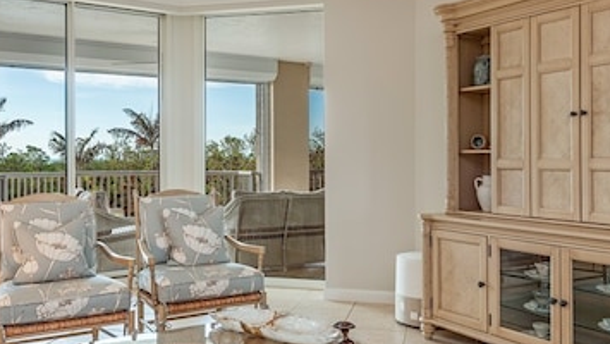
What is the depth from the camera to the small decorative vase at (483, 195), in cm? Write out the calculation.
Edges: (482, 174), (484, 212)
True size parallel to the image plane: about 24.3 cm
Size in pixels = sqrt((484 - 482)^2 + (212 - 174)^2) = 38 px
Focal length: about 600 px
Distance = focal length * true size / size in pixels = 600 * 24.3 / 38 = 383.7 cm
